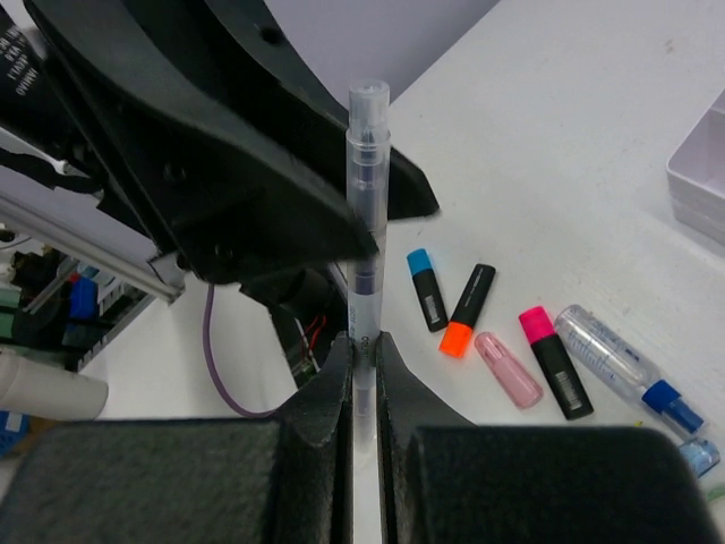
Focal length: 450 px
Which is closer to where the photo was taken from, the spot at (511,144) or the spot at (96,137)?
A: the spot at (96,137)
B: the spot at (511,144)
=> A
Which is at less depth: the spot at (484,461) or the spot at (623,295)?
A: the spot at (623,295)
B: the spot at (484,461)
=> B
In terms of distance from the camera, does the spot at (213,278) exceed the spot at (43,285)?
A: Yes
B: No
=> B
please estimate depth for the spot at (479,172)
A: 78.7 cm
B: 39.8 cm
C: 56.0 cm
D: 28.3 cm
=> C
